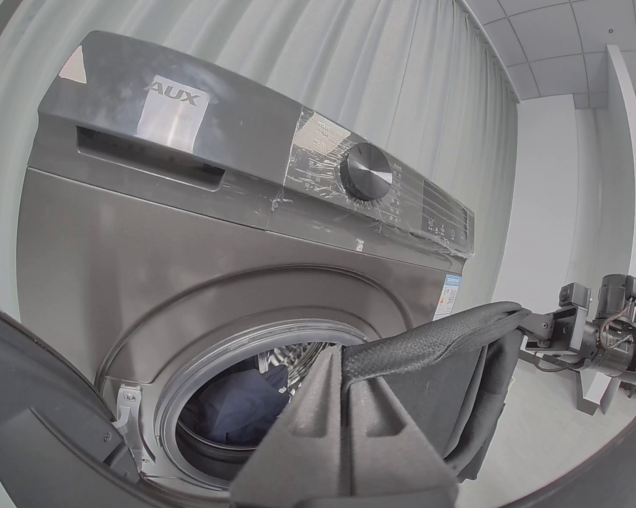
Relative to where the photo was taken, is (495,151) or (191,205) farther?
(495,151)

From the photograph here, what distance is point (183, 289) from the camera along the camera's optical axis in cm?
16.8

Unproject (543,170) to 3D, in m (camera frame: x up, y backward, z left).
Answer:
(0.800, -1.527, -2.280)

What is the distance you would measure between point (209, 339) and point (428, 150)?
1.237 m

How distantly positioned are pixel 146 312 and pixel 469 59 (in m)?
2.203

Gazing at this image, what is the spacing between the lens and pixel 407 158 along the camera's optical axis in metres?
0.969

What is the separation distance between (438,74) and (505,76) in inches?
64.02

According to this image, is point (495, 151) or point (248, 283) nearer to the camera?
point (248, 283)

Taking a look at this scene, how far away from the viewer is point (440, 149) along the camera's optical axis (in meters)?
1.068

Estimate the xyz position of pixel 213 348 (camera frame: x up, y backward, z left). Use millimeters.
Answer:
(-90, -198, 99)

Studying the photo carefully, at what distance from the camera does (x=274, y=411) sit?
40.7cm

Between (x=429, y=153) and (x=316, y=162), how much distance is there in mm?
1115

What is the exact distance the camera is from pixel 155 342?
0.172m

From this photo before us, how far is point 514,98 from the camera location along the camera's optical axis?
168.1cm

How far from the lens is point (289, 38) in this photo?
627mm

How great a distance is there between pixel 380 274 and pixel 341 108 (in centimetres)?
80.7

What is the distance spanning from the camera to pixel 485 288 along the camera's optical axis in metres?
1.744

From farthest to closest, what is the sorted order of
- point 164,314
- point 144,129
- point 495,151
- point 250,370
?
point 495,151, point 250,370, point 164,314, point 144,129

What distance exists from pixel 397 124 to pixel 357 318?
97.4cm

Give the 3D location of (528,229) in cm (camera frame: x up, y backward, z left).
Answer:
(19.6, -165.0, -204.6)

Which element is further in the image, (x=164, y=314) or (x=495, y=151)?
(x=495, y=151)

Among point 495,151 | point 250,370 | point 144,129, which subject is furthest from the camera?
point 495,151

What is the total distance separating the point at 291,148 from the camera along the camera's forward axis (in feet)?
0.580
